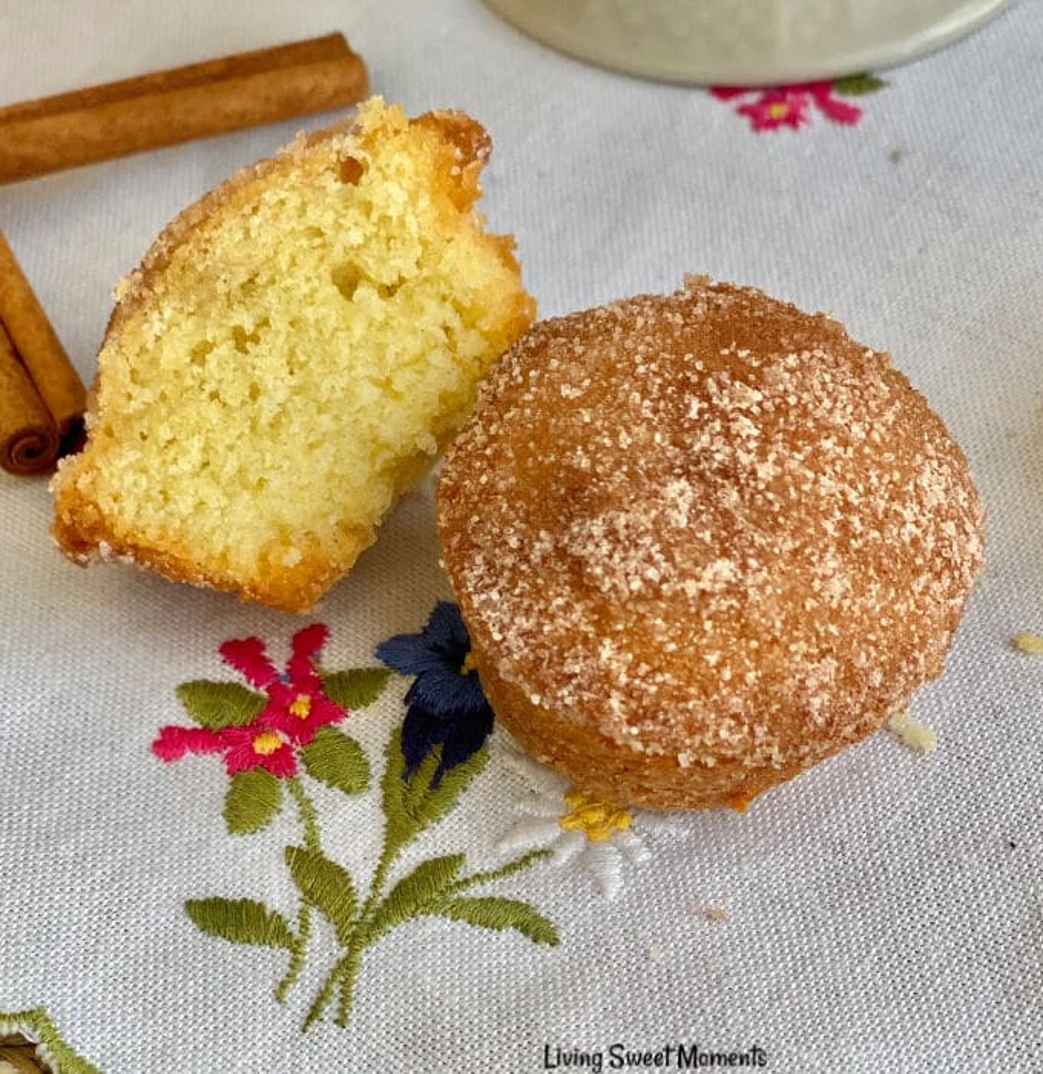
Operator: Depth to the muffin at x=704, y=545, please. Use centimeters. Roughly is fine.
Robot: Close to 17 centimeters.
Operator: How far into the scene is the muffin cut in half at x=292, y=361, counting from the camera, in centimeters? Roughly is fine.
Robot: 20 centimeters from the camera.
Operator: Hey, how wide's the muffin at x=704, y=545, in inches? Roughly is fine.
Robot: Something like 2 inches.
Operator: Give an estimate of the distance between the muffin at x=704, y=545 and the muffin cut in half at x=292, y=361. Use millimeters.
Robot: About 51 millimeters apart.
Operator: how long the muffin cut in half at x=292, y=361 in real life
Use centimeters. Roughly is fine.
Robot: I'd put the muffin cut in half at x=292, y=361 at 6 centimeters.
